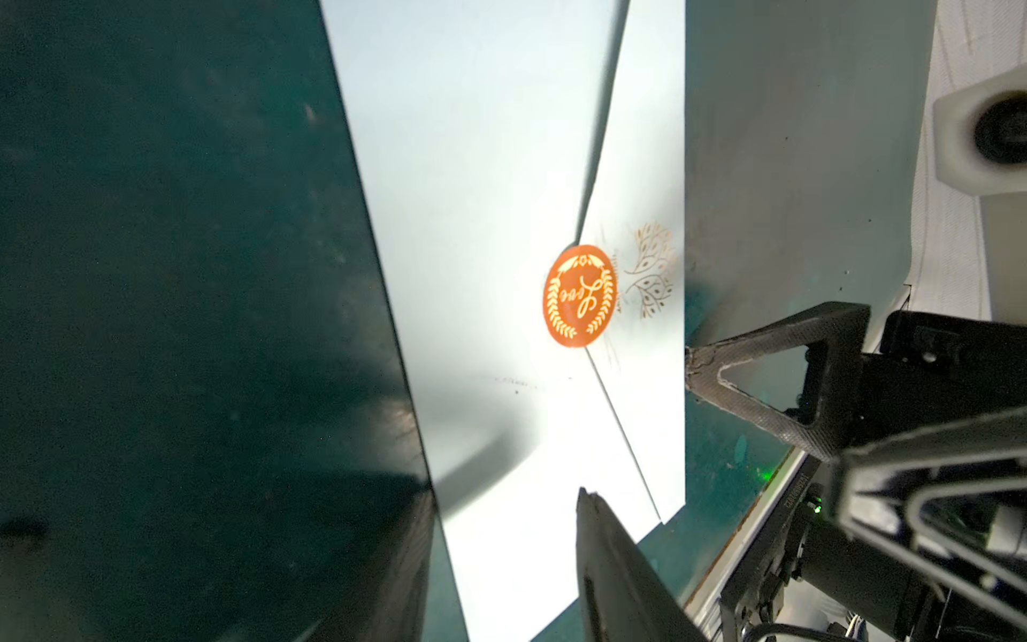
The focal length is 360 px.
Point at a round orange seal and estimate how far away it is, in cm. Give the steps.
Position in the image: (579, 299)
Edge pixels: (572, 346), (587, 245)
Size in pixels = √((587 - 572)² + (346 - 245)²) = 102 px
Real size ≈ 3.0 cm
Distance from the camera = focal length × real size / size in pixels = 360 × 3.0 / 102 = 10.6 cm
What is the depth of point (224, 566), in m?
0.070
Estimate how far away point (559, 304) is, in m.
0.106
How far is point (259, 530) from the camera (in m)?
0.072
